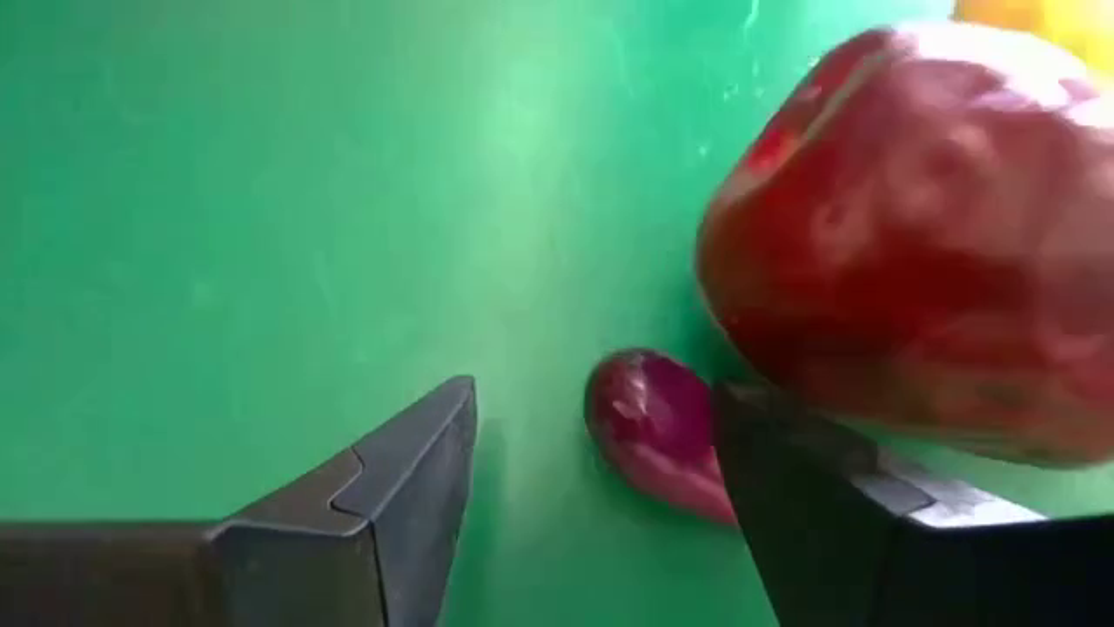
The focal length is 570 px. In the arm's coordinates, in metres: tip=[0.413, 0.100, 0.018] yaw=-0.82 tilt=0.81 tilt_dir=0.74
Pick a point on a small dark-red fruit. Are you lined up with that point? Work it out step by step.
Small dark-red fruit: at (653, 432)
Going straight down, the gripper lands at: (605, 431)
Error right in the picture ≈ 0.010 m
Error up in the picture ≈ -0.001 m
Picture right, in the arm's axes = (cos(yaw), sin(yaw)) = (cos(-0.82), sin(-0.82)) = (0.682, -0.731)
Picture up, in the arm's axes = (-sin(yaw), cos(yaw)) = (0.731, 0.682)
Move = error right · picture right + error up · picture up = 0.010 · (0.682, -0.731) + (-0.001) · (0.731, 0.682) = (0.006, -0.008) m
Goal = tip + move = (0.413, 0.100) + (0.006, -0.008) = (0.419, 0.092) m
Length of the move = √(0.006² + (-0.008)²) = 0.010 m
Lined up (within 0.02 m)? 0.010 < 0.02, so yes
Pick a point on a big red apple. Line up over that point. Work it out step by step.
Big red apple: at (921, 244)
Going straight down, the gripper lands at: (605, 431)
Error right in the picture ≈ 0.041 m
Error up in the picture ≈ 0.013 m
Picture right, in the arm's axes = (cos(yaw), sin(yaw)) = (cos(-0.82), sin(-0.82)) = (0.682, -0.731)
Picture up, in the arm's axes = (-sin(yaw), cos(yaw)) = (0.731, 0.682)
Move = error right · picture right + error up · picture up = 0.041 · (0.682, -0.731) + 0.013 · (0.731, 0.682) = (0.037, -0.021) m
Goal = tip + move = (0.413, 0.100) + (0.037, -0.021) = (0.450, 0.079) m
Length of the move = √(0.037² + (-0.021)²) = 0.043 m
Lined up already (within 0.02 m)? 0.043 ≥ 0.02, so no
